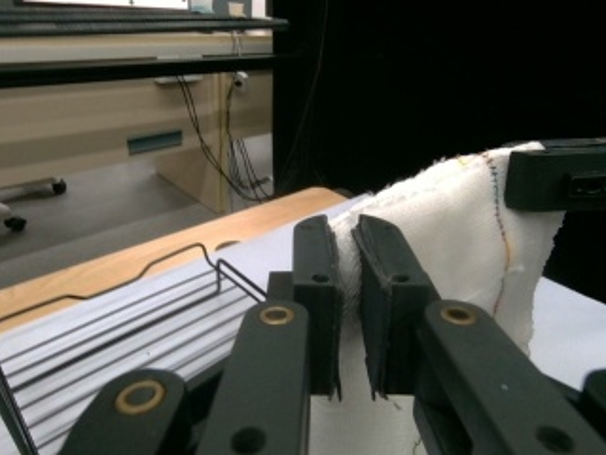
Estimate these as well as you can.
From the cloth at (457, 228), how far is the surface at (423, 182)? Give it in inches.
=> 0.8
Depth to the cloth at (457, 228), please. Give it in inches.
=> 5.6
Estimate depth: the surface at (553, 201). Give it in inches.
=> 6.0
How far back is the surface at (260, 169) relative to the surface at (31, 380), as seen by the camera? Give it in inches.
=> 64.1
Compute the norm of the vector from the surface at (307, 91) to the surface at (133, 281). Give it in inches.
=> 45.1
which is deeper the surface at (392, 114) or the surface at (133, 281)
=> surface at (392, 114)
